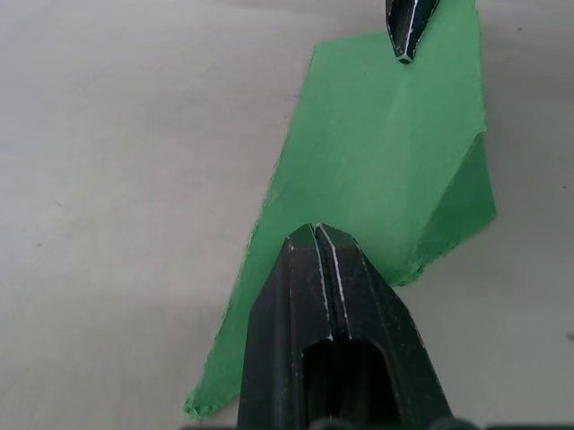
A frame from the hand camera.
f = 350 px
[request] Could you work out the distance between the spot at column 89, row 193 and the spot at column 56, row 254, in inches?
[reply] 1.0 inches
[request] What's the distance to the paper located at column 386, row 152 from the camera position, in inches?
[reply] 4.7 inches
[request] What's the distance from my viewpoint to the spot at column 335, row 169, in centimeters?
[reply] 11.9 centimeters
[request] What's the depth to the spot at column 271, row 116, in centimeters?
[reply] 13.9 centimeters
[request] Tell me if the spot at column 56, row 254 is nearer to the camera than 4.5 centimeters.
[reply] Nope
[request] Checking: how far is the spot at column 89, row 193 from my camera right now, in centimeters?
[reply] 12.3 centimeters
